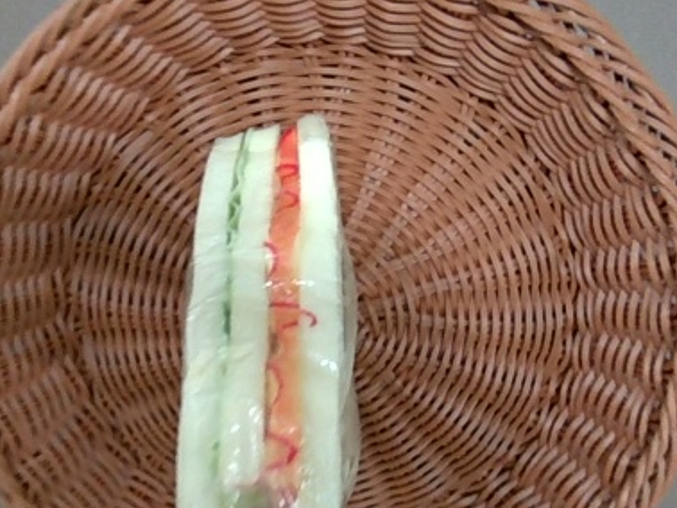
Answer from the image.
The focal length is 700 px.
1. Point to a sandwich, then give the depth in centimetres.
<265, 347>, 21.2cm
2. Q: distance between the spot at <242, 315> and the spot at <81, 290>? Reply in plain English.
It's about 11.6cm.
